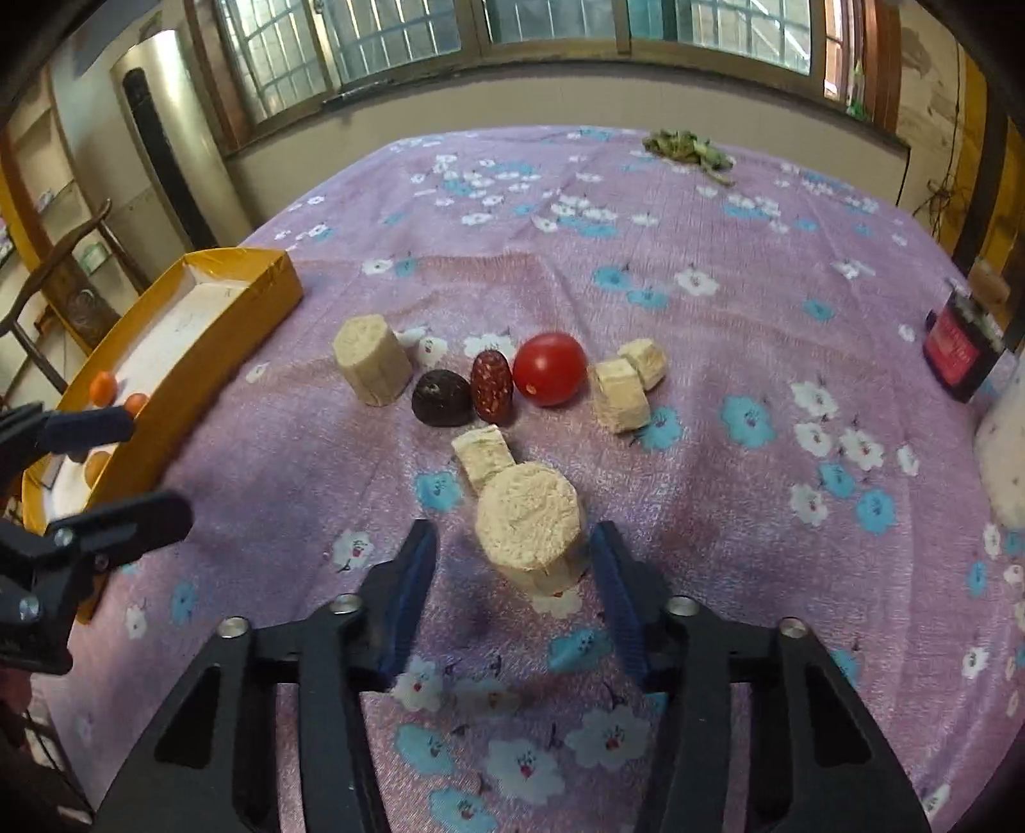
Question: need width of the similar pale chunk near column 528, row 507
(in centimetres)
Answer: roughly 3.2 centimetres

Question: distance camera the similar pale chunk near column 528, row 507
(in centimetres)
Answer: Roughly 11.4 centimetres from the viewpoint.

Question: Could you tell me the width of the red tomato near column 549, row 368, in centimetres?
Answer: Somewhere near 3.0 centimetres.

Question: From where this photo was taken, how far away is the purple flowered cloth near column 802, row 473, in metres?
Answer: About 0.130 metres.

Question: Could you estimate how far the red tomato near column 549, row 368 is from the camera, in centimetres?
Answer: Estimated at 14.7 centimetres.

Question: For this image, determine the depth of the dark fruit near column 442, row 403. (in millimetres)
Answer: It's roughly 159 millimetres from the lens.

